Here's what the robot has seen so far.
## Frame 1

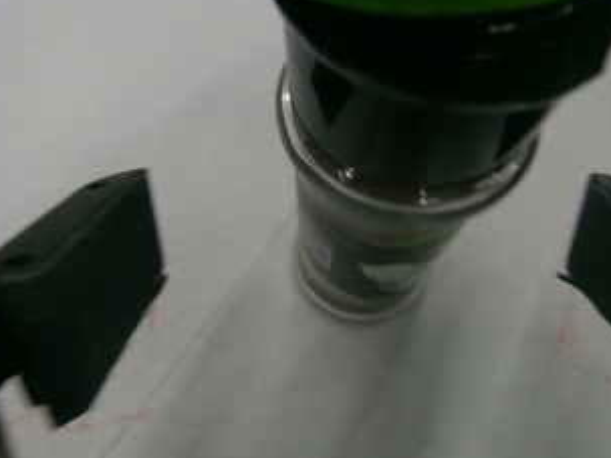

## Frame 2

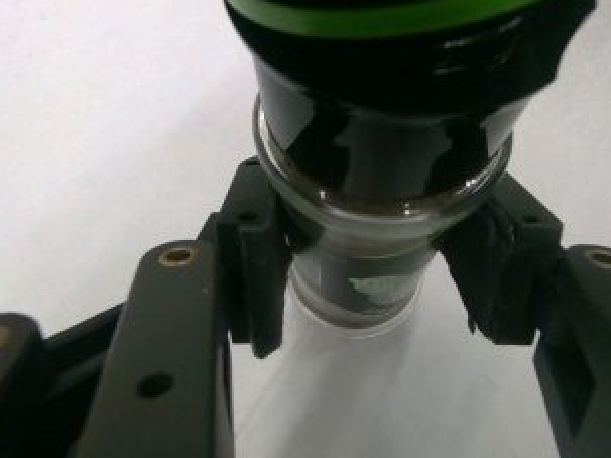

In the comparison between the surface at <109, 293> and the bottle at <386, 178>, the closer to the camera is the bottle at <386, 178>.
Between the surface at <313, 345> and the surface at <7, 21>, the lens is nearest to the surface at <313, 345>.
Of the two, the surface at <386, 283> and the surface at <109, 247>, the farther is the surface at <109, 247>.
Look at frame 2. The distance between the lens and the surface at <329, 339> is 14.7 centimeters.
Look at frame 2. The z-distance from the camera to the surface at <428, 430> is 13.3 centimeters.
